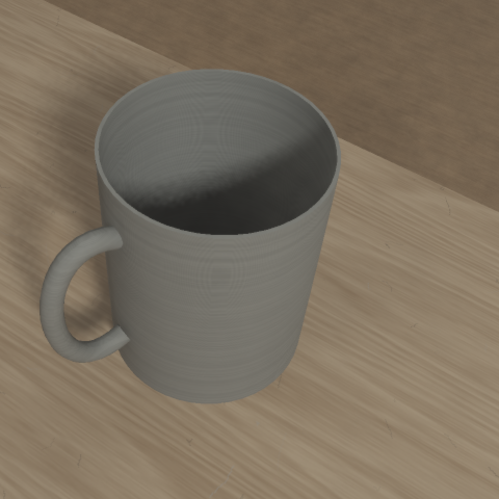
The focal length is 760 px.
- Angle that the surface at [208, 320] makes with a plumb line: 0°
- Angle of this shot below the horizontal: 50°
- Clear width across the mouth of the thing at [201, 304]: 9.7 cm
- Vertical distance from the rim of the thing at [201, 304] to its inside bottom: 12.1 cm
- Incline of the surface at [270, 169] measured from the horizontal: 90°
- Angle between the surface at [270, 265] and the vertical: 0°
